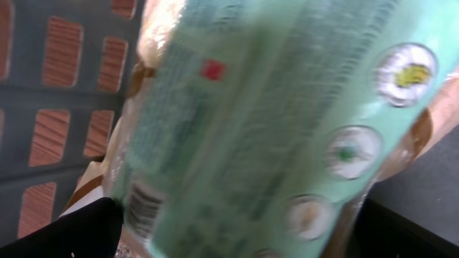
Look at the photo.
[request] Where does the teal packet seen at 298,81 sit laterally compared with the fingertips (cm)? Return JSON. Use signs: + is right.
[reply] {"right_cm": 2.0}
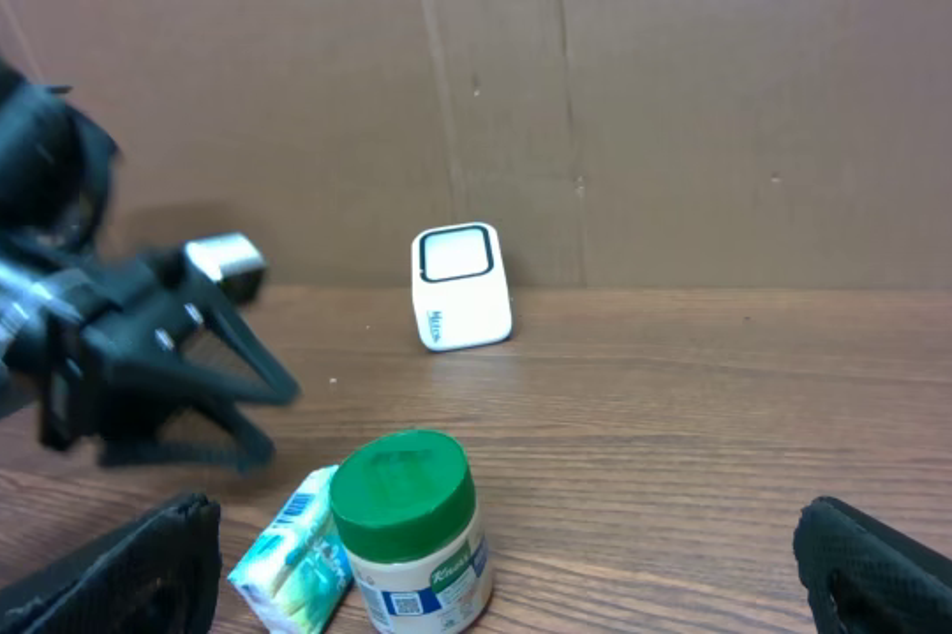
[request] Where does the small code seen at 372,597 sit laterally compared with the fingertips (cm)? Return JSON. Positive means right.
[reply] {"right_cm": -7.1}
